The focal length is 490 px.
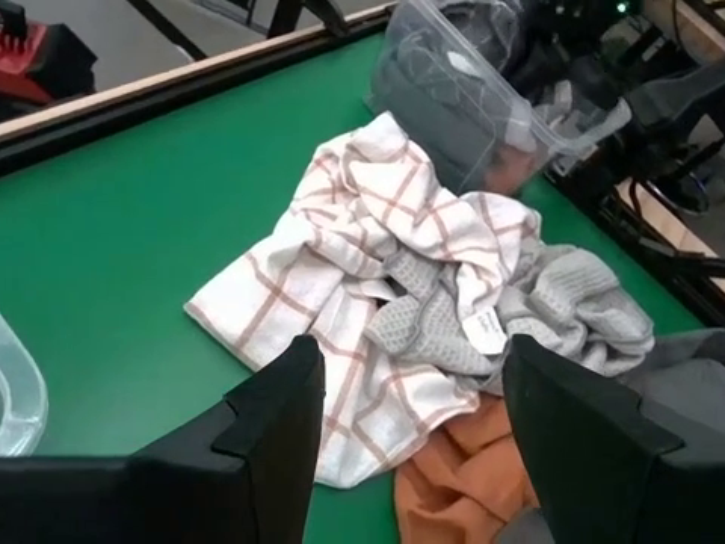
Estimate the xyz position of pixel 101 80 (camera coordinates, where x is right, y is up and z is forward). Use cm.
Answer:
(-82.8, 60.7, 155.4)

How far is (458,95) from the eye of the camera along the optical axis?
487mm

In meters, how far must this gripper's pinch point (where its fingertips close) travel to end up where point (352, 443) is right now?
0.267

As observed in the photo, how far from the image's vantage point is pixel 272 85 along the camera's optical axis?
547 mm

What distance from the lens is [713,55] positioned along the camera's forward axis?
5.201 feet

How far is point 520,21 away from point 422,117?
133 millimetres

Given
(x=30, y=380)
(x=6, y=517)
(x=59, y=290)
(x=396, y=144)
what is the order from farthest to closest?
(x=396, y=144)
(x=59, y=290)
(x=30, y=380)
(x=6, y=517)

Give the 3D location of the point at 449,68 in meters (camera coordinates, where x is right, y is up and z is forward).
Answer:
(0.086, 0.201, 0.483)

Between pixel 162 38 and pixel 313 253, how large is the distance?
1.739 m

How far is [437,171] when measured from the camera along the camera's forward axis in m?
0.543

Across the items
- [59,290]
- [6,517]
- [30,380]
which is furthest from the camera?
[59,290]

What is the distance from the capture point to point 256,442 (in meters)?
0.061

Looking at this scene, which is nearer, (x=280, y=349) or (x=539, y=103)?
(x=280, y=349)

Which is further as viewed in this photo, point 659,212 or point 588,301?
point 659,212

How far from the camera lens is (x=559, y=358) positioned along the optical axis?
0.090 metres

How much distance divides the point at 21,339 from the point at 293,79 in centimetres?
38.9

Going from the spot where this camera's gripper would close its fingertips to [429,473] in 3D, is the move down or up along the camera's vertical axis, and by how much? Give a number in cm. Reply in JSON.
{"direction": "down", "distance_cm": 12.6}

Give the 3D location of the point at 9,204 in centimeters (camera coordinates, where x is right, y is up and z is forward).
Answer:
(-26.4, 5.0, 36.6)

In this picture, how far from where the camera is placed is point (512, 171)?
0.484 m

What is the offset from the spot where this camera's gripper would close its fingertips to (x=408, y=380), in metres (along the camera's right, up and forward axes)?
(0.023, -0.059, 0.249)

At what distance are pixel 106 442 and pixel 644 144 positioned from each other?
62.6 cm

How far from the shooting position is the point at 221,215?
435 mm

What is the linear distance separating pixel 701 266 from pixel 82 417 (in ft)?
2.338

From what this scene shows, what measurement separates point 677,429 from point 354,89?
0.594 meters

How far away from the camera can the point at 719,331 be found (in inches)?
19.83

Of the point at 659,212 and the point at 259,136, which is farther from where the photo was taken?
the point at 659,212

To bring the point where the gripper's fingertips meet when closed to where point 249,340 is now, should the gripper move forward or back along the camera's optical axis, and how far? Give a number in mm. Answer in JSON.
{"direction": "forward", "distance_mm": 261}
